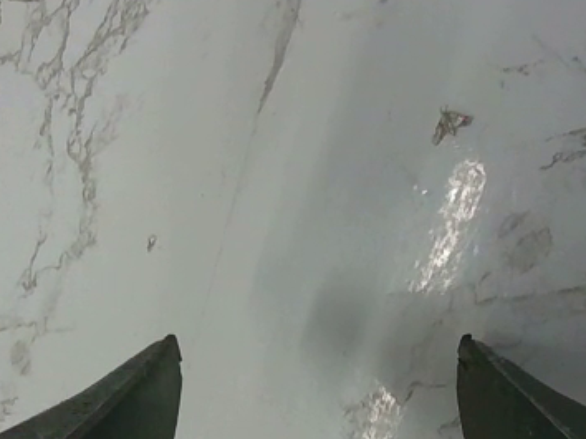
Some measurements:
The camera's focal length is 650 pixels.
How far does the spot at pixel (317, 361) lie from the point of view of this shot in m?
0.173 meters.
please estimate depth for the spot at pixel (341, 406)
(Unit: m)
0.169 meters.
Work out whether the spot at pixel (530, 83) or the spot at pixel (222, 250) is the more distant one.
The spot at pixel (222, 250).
Quick one: the spot at pixel (15, 308) or the spot at pixel (429, 143), which is farther out from the camera?
The spot at pixel (15, 308).
